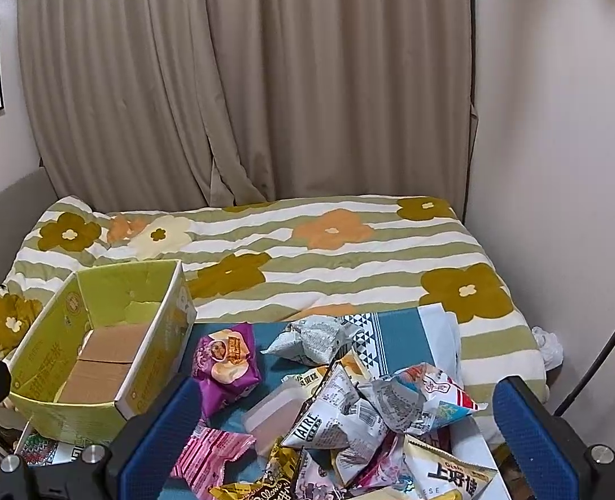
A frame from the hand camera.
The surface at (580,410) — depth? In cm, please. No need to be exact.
approx. 63 centimetres

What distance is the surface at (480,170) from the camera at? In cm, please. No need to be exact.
approx. 132 centimetres

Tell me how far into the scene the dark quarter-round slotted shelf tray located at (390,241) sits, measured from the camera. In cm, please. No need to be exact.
not in this picture

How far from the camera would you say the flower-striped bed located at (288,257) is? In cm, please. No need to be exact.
approx. 112 centimetres

